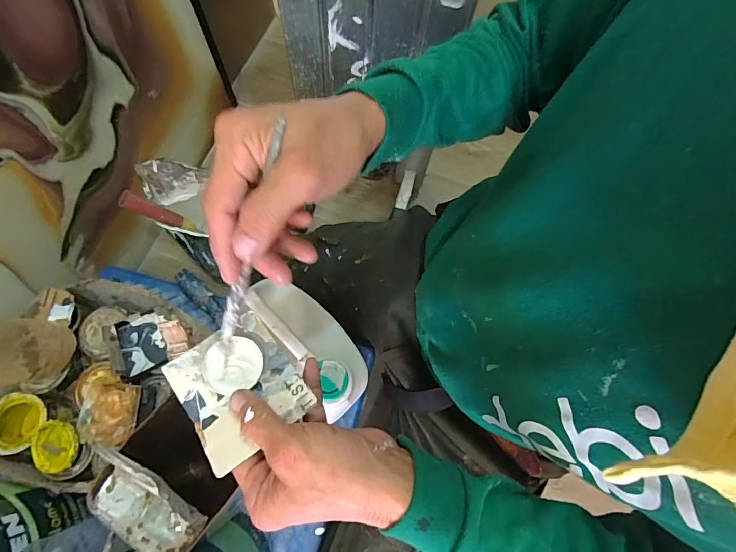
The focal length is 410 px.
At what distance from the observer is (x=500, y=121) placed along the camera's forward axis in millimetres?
361

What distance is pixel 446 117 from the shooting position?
0.310 m

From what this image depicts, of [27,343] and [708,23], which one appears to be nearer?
[708,23]

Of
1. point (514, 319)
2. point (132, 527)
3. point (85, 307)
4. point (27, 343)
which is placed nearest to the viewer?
point (514, 319)

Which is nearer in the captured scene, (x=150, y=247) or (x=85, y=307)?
(x=85, y=307)

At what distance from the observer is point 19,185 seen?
1.699ft

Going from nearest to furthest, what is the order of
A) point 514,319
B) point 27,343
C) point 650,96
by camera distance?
point 650,96 → point 514,319 → point 27,343

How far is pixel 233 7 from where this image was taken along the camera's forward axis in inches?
39.98

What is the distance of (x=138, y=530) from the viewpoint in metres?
0.361

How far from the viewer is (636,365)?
21.9 cm

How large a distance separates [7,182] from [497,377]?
608 millimetres

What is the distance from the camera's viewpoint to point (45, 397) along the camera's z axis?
0.537 m

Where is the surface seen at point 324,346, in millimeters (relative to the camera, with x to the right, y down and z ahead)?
(-48, 79, 456)

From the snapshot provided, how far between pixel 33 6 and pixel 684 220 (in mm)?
644

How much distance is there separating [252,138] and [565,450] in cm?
27.9

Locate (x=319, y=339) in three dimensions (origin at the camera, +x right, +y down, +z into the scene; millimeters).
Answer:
(-55, 71, 457)

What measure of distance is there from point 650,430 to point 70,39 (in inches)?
27.73

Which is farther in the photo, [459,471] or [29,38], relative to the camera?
[29,38]

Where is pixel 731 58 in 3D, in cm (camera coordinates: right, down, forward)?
(14.5, -8.7, 16.4)

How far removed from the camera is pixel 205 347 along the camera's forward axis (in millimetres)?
301

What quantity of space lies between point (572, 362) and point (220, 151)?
0.246 m

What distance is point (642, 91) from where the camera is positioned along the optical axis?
0.660 feet

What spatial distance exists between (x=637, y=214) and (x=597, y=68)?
8.7 centimetres
